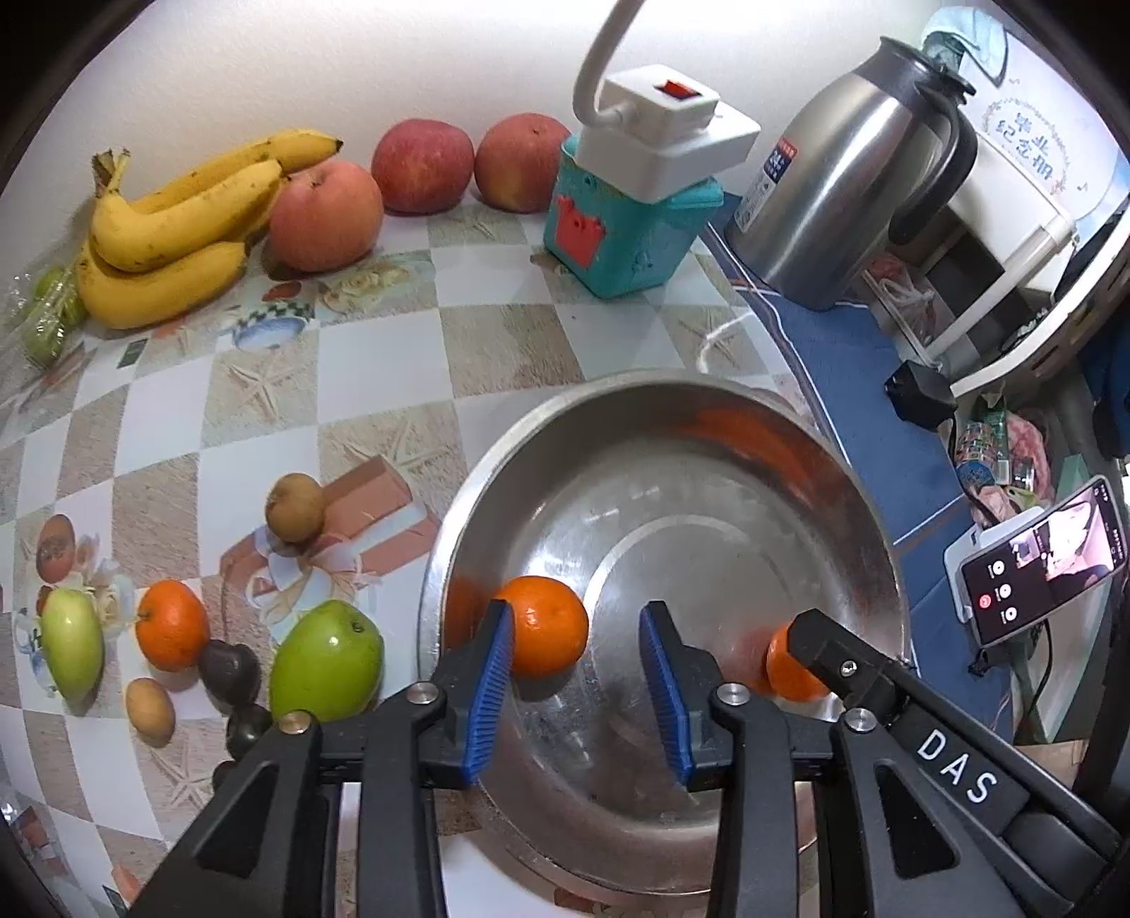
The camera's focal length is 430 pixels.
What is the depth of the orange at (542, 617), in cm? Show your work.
Physical span: about 3.7 cm
Endpoints: (531, 575), (558, 676)
Apparent span = sqrt((558 - 531)^2 + (676 - 575)^2) = 105 px
Depth = focal length * physical span / apparent span = 430 * 3.7 / 105 = 15.2 cm
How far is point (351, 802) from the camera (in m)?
0.12
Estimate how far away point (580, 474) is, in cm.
19.1
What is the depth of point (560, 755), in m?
0.15
